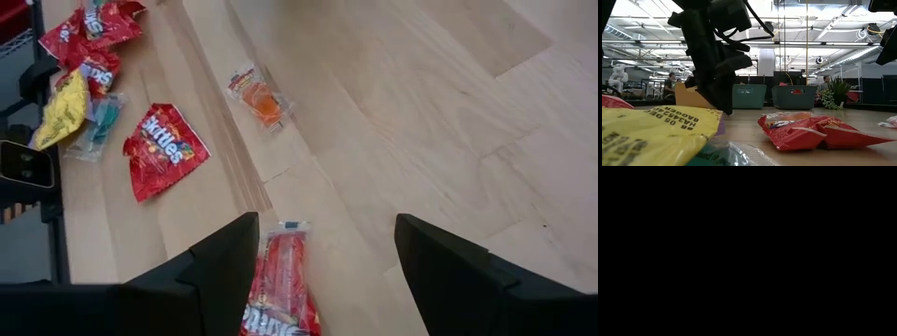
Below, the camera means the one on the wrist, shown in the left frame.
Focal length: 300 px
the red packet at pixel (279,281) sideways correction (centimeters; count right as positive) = -2.4
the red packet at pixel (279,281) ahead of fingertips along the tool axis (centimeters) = 6.0
